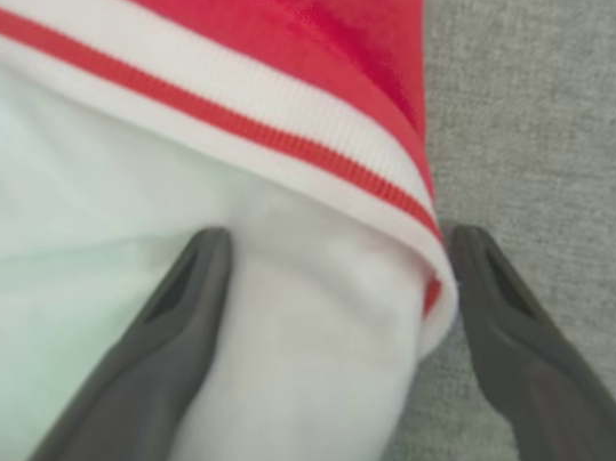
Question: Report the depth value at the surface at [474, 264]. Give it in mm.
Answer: 96 mm

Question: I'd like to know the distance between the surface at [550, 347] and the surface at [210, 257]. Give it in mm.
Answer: 55 mm

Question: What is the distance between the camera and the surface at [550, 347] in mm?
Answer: 79 mm

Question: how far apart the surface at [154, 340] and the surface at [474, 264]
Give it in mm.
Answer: 54 mm

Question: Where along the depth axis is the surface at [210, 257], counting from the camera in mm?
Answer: 97 mm

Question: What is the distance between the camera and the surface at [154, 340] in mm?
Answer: 83 mm

